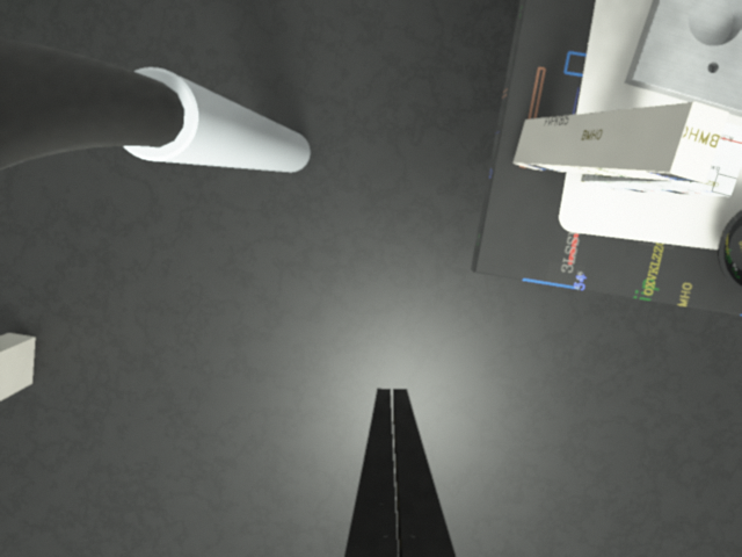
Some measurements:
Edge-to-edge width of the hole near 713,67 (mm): 10
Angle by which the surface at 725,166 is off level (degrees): 0
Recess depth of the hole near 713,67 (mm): 12
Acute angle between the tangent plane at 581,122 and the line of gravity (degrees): 12
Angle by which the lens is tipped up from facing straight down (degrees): 9
